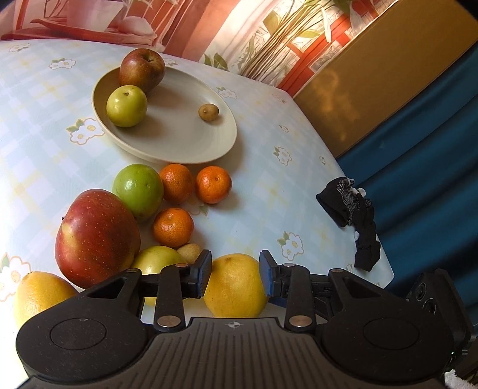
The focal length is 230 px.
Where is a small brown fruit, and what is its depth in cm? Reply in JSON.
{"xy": [208, 112], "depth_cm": 29.0}
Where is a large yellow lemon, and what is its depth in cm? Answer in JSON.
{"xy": [236, 286], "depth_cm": 14.8}
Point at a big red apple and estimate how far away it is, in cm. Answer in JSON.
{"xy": [97, 236], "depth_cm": 11.0}
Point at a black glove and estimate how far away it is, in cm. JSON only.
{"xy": [352, 218], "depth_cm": 39.3}
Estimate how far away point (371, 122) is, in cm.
70.3
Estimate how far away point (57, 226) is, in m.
0.141
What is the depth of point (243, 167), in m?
0.305
